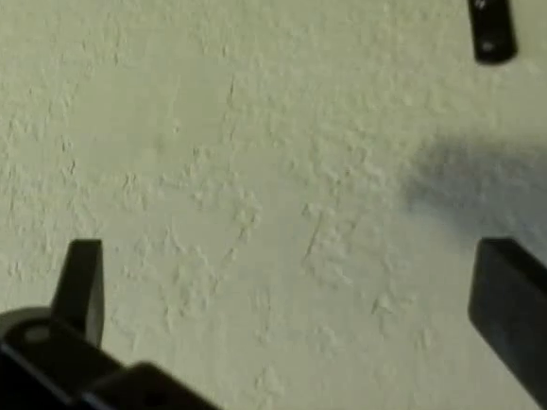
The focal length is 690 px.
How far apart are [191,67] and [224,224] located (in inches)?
3.33

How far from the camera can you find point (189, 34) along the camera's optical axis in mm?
328

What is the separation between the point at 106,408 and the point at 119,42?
0.281 m

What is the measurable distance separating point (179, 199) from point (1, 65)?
15.3 centimetres

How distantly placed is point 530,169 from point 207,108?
5.14 inches

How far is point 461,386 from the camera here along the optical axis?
22.9cm

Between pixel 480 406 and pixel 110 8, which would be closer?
pixel 480 406

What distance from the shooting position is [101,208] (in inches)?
11.84

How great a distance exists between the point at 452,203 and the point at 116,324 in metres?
0.134

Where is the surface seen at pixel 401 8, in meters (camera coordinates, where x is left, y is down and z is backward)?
(-0.052, -0.082, -0.297)

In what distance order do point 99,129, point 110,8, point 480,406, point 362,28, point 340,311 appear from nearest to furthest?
point 480,406, point 340,311, point 362,28, point 99,129, point 110,8

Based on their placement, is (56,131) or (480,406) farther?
(56,131)

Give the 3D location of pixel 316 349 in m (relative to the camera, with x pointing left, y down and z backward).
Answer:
(-0.014, 0.050, -0.247)

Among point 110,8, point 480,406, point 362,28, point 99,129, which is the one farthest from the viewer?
point 110,8

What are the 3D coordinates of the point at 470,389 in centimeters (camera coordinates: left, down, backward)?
(-5.9, 5.6, -22.8)

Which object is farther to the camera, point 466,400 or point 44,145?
point 44,145

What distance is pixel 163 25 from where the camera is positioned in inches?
13.22

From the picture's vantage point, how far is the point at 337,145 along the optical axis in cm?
27.8

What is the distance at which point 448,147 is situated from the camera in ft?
0.867

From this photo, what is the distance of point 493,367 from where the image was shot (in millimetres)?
229

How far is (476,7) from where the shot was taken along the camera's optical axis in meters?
0.281

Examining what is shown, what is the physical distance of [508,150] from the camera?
25.7 cm

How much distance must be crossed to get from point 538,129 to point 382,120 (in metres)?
0.054
